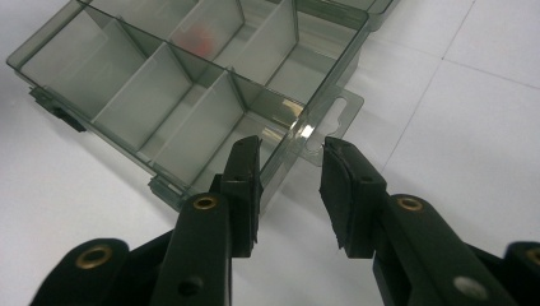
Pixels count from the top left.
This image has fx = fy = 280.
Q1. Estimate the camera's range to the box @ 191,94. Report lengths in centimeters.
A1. 19.5

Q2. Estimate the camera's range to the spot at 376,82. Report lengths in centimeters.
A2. 17.6

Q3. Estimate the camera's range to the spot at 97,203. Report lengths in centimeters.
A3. 17.6

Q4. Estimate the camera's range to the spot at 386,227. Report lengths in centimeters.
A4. 6.8

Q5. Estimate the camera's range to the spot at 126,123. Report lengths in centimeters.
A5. 16.5

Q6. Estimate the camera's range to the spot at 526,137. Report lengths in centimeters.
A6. 14.8

